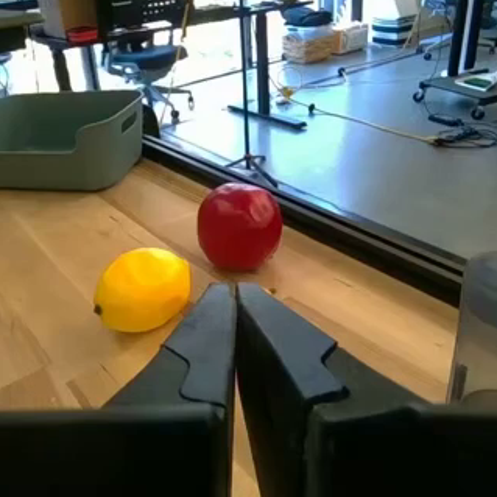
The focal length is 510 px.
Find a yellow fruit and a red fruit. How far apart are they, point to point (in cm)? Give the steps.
Yellow fruit: pixel (144, 285), depth ≈ 31.8 cm
Red fruit: pixel (240, 225), depth ≈ 36.8 cm
Offset across the image ≈ 7.5 cm
Depth offset = 36.8 − 31.8 = 5.0 cm
Distance = √(offset across the image² + depth offset²) = √(7.5² + 5.0²) = 9.0 cm
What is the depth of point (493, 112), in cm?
327.0
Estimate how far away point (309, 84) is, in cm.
428.8
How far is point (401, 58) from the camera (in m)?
4.844
